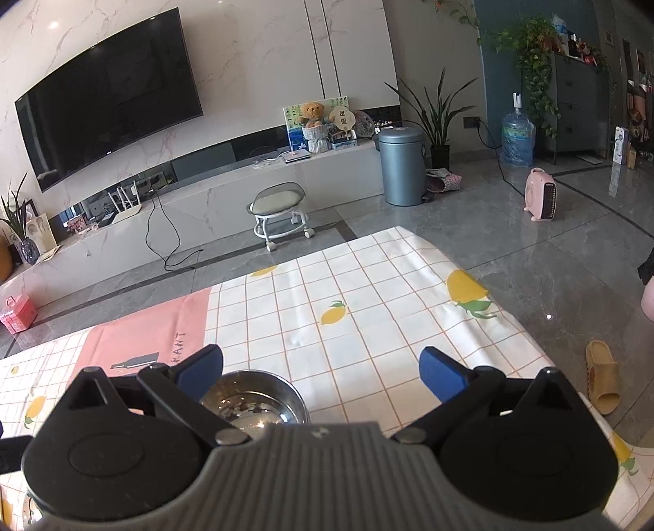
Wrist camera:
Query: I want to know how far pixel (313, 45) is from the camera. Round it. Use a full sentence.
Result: The estimated depth of pixel (313, 45) from the camera is 138 centimeters.
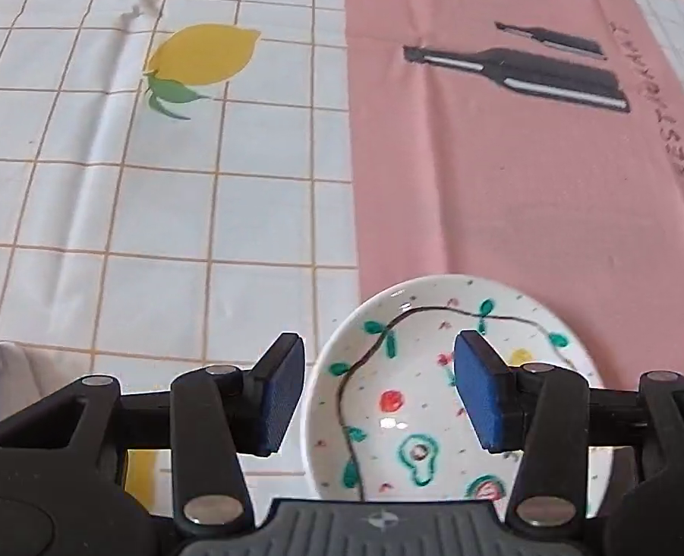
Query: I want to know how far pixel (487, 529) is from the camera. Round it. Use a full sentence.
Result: The estimated depth of pixel (487, 529) from the camera is 6 centimeters.
